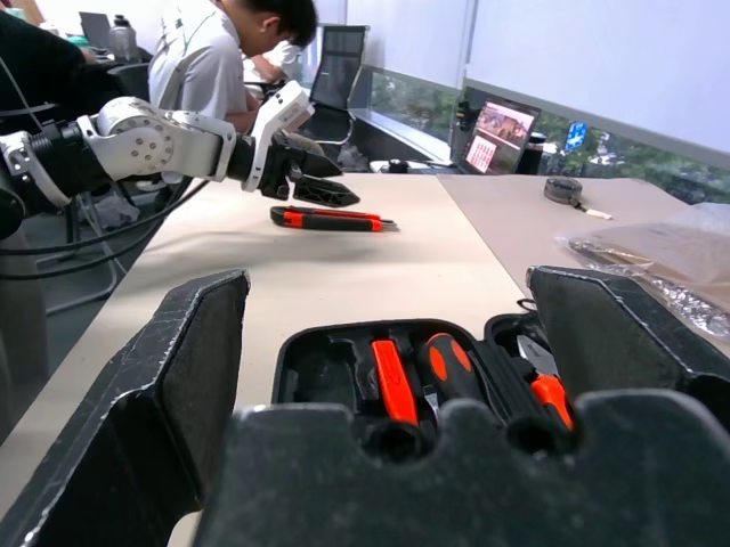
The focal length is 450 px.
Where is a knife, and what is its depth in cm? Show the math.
Pixel: (331, 220)
Opposite edges: (270, 215), (395, 225)
Size in the image = sqrt((395 - 270)^2 + (225 - 215)^2) = 125 px
Actual size ≈ 15.8 cm
Depth = focal length * actual size / size in the image = 450 * 15.8 / 125 = 56.9 cm
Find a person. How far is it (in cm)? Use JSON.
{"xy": [227, 56], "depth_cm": 103.8}
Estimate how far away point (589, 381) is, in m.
0.078
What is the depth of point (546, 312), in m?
0.095
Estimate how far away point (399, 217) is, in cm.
60.8
